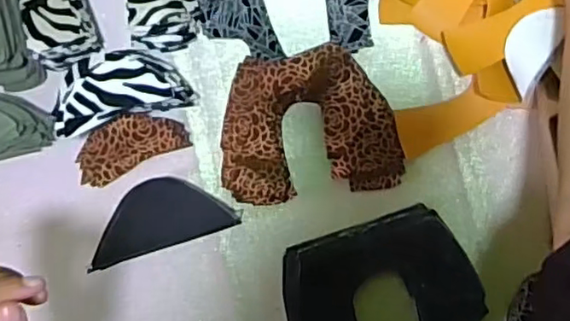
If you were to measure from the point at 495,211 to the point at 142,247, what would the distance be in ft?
1.195

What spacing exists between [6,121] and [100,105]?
9.0cm

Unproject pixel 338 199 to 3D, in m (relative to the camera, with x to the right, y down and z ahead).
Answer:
(0.055, 0.040, 0.617)

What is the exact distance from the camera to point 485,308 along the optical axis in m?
0.583

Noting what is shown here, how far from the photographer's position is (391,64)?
0.622m

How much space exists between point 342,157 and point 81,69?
0.258 metres

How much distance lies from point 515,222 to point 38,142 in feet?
1.614

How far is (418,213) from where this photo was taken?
1.954 ft

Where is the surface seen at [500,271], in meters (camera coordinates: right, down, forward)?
(0.221, 0.114, 0.599)

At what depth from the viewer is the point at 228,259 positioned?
636 mm

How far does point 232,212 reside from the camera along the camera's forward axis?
612 mm

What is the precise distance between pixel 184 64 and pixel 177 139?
0.081 metres

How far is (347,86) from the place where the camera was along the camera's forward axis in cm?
59.2

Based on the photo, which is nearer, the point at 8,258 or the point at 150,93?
the point at 150,93

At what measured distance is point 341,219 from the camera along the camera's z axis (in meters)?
0.616

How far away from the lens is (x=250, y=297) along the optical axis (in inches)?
24.93

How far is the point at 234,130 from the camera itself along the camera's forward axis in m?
0.602

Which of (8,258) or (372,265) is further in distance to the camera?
(8,258)

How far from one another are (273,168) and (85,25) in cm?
22.9

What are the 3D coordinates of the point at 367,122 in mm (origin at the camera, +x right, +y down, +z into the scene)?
(82, -38, 592)

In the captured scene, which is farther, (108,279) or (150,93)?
(108,279)
